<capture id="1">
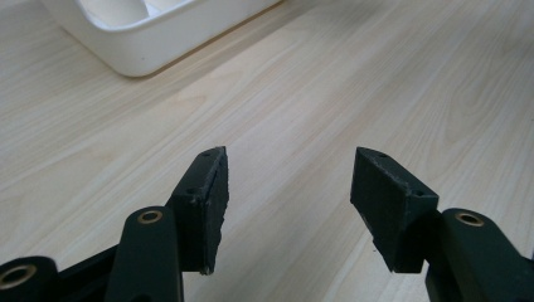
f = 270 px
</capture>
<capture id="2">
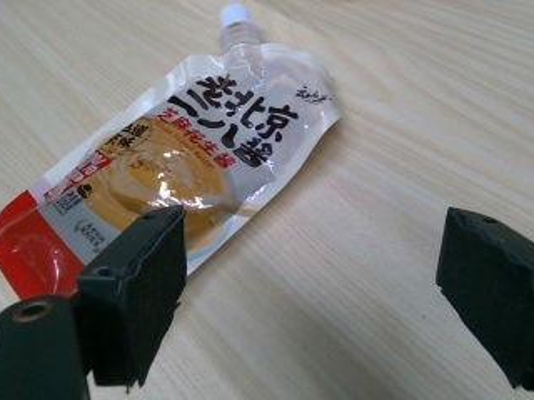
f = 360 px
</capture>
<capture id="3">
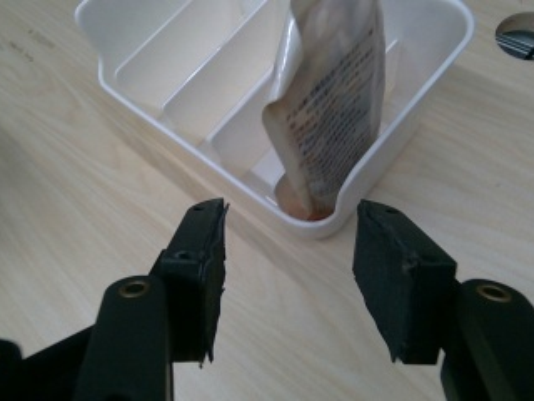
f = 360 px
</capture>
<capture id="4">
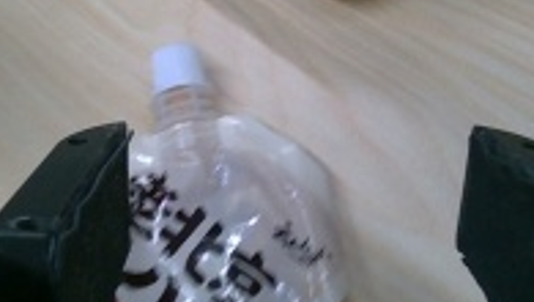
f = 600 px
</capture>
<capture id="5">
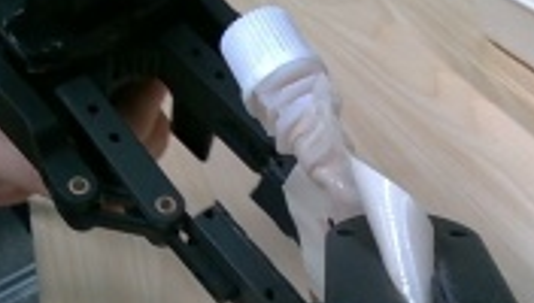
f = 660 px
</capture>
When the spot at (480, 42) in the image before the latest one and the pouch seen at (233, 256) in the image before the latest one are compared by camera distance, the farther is the spot at (480, 42) in the image before the latest one.
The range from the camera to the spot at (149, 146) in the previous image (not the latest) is 193 mm.
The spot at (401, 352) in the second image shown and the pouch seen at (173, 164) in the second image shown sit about 112 mm from each other.
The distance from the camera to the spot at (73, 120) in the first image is 199 mm.
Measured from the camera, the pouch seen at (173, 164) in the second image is 153 mm away.
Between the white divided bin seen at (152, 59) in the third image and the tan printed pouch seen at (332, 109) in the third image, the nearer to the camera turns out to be the tan printed pouch.
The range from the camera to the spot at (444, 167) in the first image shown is 195 mm.
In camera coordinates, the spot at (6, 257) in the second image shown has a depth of 136 mm.
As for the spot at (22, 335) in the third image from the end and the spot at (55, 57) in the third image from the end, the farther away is the spot at (55, 57) in the third image from the end.
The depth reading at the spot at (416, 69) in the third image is 241 mm.
